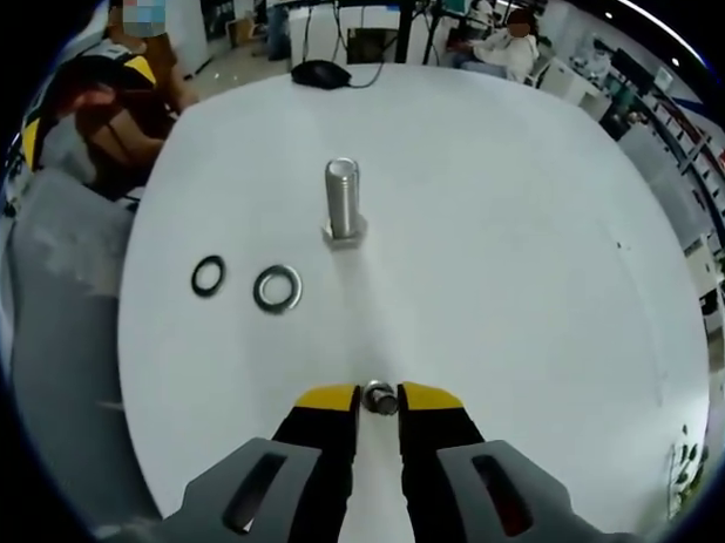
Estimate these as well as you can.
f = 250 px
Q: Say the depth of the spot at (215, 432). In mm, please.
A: 122 millimeters
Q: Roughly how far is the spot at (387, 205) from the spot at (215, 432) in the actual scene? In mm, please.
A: 219 millimeters
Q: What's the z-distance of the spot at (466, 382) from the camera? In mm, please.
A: 142 millimeters
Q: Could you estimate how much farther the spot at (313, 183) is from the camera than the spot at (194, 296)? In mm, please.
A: 48 millimeters
